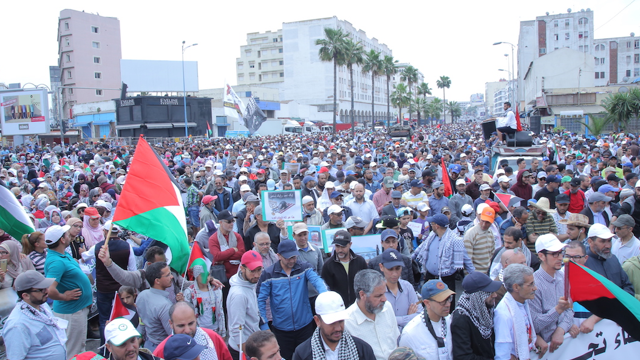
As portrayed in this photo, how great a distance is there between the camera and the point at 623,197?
7875 millimetres

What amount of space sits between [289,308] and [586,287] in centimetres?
266

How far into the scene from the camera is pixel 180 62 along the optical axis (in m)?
63.1

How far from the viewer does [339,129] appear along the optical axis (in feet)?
229

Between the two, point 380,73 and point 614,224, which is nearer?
point 614,224

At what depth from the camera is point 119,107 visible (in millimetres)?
58002

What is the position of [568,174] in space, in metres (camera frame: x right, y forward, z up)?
(5.64, 10.62, 0.12)

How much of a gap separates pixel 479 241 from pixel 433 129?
171 feet

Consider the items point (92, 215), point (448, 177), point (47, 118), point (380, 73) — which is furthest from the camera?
point (380, 73)

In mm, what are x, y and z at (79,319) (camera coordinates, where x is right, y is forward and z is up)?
(-2513, 5009, -1453)

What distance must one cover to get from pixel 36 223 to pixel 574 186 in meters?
9.58

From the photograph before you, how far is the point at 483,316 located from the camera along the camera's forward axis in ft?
12.3

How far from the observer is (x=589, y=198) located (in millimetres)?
7030

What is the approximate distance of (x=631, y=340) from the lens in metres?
4.32

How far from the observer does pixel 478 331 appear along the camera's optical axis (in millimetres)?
3697

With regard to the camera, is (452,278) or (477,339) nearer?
(477,339)

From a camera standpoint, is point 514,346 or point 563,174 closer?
point 514,346

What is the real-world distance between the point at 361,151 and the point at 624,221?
16775 millimetres

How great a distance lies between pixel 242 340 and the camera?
15.0 ft

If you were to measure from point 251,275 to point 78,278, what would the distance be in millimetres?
1894

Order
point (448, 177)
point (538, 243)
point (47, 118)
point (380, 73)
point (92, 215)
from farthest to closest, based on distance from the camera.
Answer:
point (380, 73) → point (47, 118) → point (448, 177) → point (92, 215) → point (538, 243)

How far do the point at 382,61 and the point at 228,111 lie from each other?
956 inches

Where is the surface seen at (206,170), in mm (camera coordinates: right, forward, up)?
(-3234, 13648, 277)
